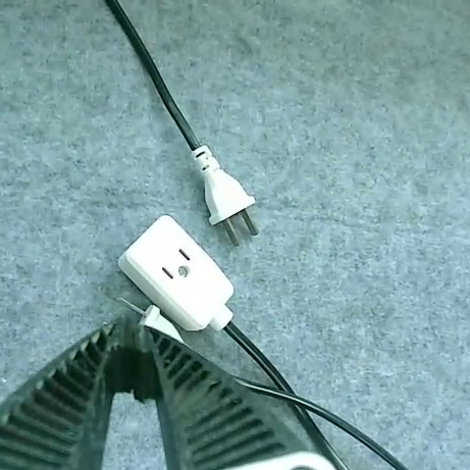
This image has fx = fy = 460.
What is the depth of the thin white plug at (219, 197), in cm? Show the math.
True span ≈ 2.0 cm
Opposite edges: (208, 208), (236, 182)
Span in pixels = sqrt((236 - 208)^2 + (208 - 182)^2) = 38 px
Depth = focal length * true span / span in pixels = 460 * 2.0 / 38 = 24.2 cm
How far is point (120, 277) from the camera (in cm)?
21.8
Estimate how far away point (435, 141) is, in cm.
30.3
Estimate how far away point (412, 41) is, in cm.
32.5
